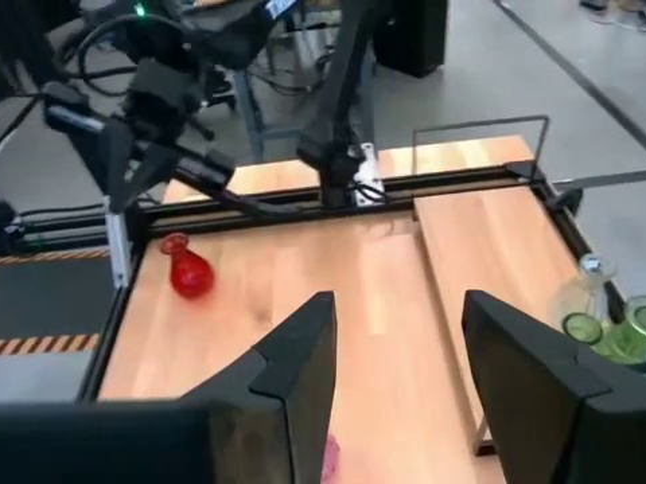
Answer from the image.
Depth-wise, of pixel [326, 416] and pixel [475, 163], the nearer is pixel [326, 416].
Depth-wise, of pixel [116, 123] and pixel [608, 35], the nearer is pixel [116, 123].
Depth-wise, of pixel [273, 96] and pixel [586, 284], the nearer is pixel [586, 284].
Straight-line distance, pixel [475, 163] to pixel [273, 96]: 1880 millimetres.
